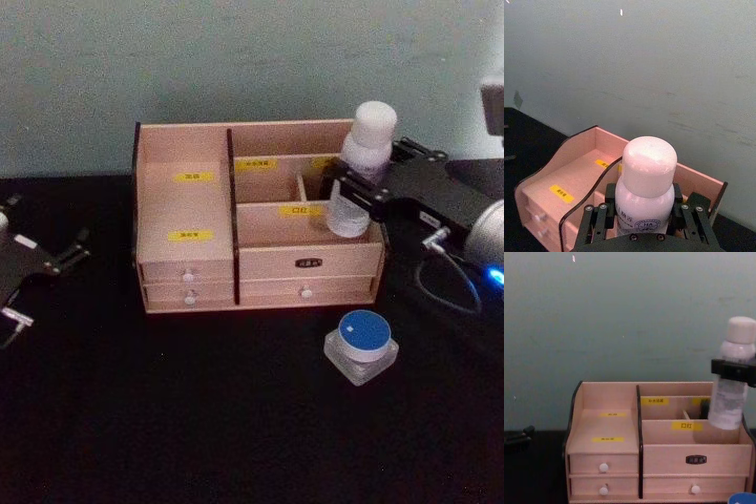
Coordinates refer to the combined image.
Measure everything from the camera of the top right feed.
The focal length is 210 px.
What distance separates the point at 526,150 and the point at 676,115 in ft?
1.404

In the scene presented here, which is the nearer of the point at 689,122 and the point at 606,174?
the point at 606,174

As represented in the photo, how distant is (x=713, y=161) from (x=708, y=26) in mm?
250

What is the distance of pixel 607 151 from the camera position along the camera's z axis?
0.444 m

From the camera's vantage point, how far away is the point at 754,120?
1.130ft

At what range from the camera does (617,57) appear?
464 mm

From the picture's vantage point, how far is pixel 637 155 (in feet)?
0.392

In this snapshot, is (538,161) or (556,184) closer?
(556,184)

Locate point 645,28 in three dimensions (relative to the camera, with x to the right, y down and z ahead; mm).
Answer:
(30, -191, 402)

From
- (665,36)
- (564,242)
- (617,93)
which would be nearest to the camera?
(564,242)

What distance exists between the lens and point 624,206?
132 mm

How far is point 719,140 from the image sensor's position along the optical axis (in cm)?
39.1

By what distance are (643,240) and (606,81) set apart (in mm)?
445

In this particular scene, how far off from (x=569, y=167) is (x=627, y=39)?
0.942 feet

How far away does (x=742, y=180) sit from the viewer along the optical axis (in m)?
0.390

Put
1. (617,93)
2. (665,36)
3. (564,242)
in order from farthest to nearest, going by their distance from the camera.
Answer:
(617,93) > (665,36) > (564,242)

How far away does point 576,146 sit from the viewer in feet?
1.359

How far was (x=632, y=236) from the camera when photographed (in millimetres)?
102

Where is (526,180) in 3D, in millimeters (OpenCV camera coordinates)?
(-172, 91, 342)

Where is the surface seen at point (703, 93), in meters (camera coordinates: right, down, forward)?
(0.135, -0.060, 0.380)

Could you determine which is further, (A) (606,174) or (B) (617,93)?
(B) (617,93)

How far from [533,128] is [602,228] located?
25.87 inches

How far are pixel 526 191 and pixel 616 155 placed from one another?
17.5 cm
